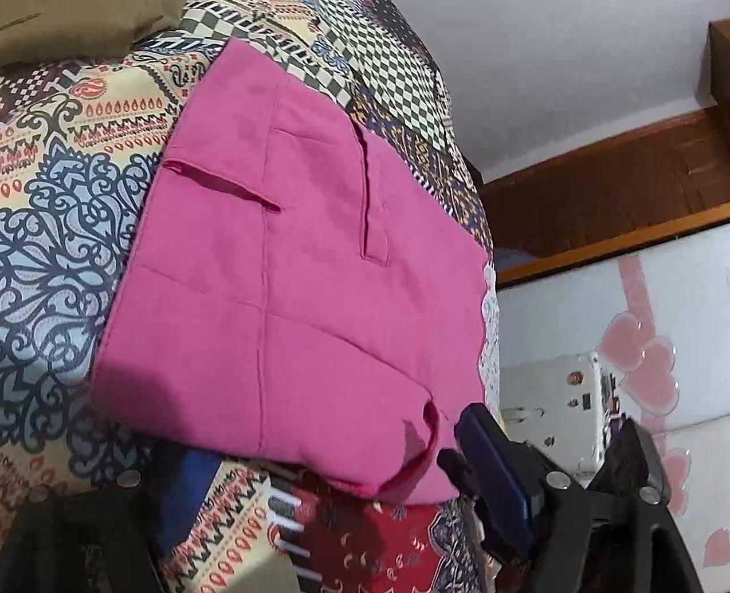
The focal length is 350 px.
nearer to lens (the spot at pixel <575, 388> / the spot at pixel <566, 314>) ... the spot at pixel <575, 388>
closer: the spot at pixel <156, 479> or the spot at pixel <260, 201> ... the spot at pixel <156, 479>
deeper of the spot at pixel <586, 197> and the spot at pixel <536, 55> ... the spot at pixel <586, 197>
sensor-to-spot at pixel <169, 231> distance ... 10.0 cm
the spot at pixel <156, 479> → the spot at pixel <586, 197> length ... 231.0 cm
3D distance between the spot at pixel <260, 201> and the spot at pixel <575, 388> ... 102.2 cm
